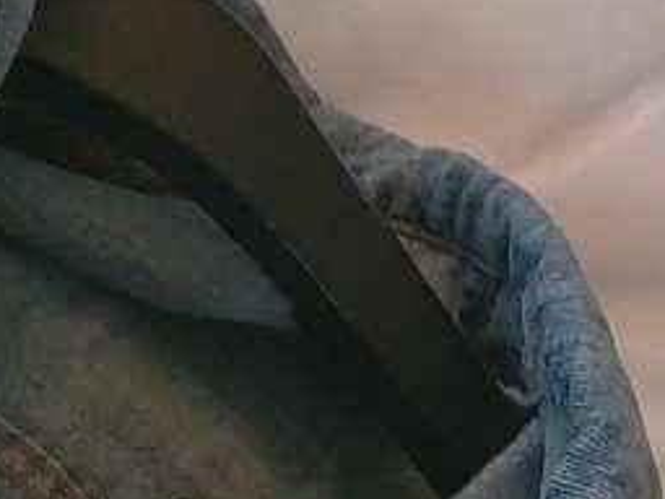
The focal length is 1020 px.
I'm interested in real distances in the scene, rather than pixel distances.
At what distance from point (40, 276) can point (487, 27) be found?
167 mm

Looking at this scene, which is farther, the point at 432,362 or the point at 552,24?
the point at 552,24

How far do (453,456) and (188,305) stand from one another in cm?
6.2

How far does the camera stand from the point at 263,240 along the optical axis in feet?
0.616

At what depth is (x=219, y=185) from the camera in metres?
0.181

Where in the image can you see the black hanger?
(258,136)

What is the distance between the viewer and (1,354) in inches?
7.66

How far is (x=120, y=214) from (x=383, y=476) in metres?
0.083

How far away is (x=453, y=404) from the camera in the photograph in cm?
20.9

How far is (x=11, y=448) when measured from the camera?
0.188m

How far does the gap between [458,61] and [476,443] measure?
0.437ft

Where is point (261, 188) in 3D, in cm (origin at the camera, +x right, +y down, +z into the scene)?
(-1.3, -1.1, 18.5)

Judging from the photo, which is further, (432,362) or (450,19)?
(450,19)

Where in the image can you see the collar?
(570, 411)

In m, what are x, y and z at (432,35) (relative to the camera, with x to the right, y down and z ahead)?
(0.030, -0.063, 0.302)

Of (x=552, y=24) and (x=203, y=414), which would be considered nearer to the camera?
(x=203, y=414)

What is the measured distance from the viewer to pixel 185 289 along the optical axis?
206mm

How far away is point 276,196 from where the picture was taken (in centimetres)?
18.7

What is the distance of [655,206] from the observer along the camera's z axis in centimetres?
31.1
